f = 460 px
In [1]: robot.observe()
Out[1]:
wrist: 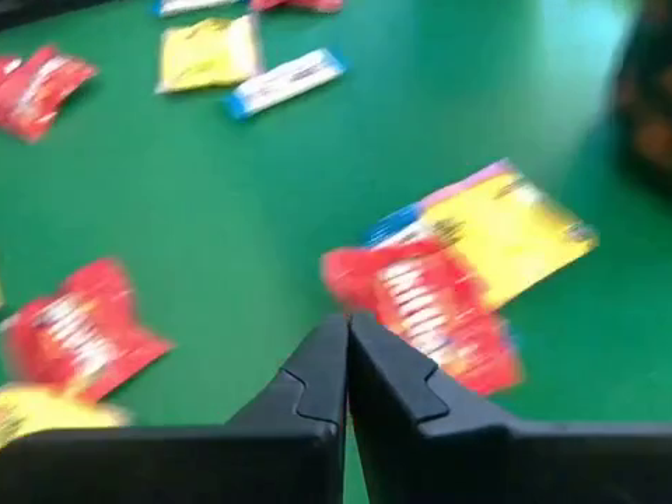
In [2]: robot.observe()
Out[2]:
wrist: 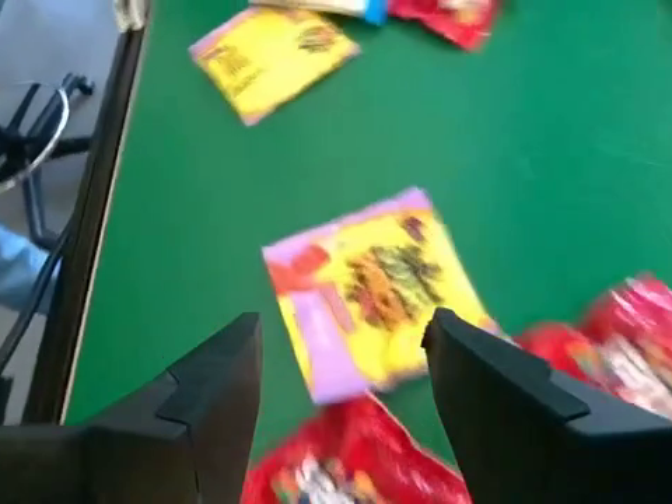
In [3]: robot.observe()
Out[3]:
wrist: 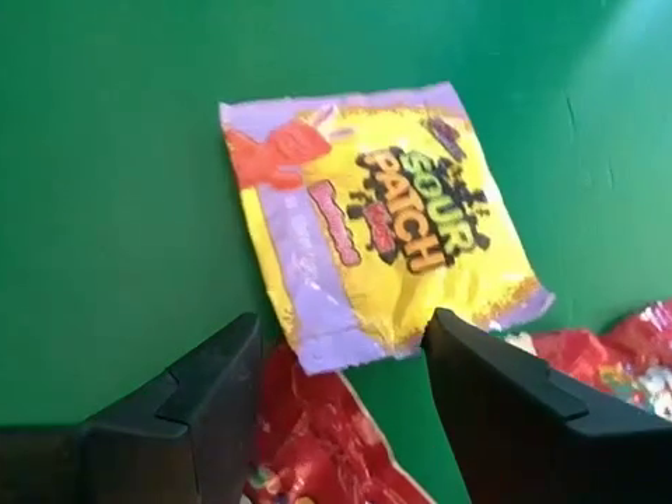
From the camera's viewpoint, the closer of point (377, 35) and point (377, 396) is point (377, 396).
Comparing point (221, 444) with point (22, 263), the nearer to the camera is point (221, 444).
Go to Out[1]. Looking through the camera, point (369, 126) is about 32 cm away.
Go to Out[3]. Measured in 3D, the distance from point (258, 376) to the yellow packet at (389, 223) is 5 cm.
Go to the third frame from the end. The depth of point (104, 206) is 30 cm.
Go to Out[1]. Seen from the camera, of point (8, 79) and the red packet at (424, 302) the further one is point (8, 79).
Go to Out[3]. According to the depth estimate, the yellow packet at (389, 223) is 12 cm from the camera.
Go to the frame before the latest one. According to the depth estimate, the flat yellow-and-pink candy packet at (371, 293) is 20 cm from the camera.
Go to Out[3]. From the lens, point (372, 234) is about 12 cm away.
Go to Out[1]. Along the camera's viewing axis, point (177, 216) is 29 cm out.
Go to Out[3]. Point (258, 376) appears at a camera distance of 9 cm.
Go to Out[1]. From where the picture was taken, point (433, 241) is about 24 cm away.
